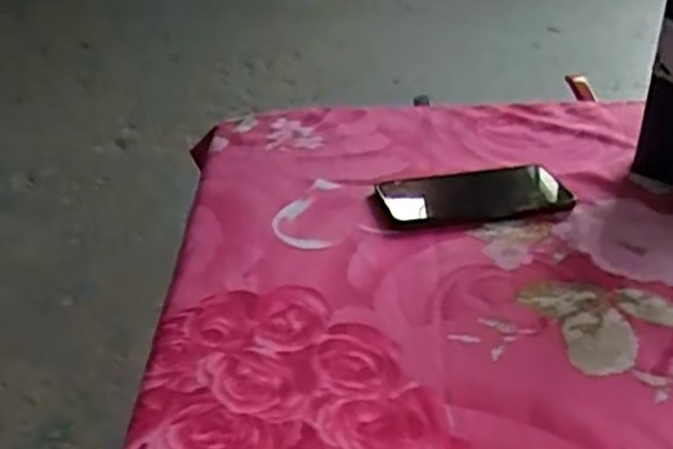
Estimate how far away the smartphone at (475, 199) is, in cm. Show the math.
Opposite edges: (382, 209), (567, 188)
Physical span across the line of sight ≈ 16.6 cm
Apparent span = √((567 − 382)² + (209 − 188)²) = 186 px
Focal length ≈ 730 px
Depth = focal length × physical span / apparent span = 730 × 16.6 / 186 = 65.2 cm
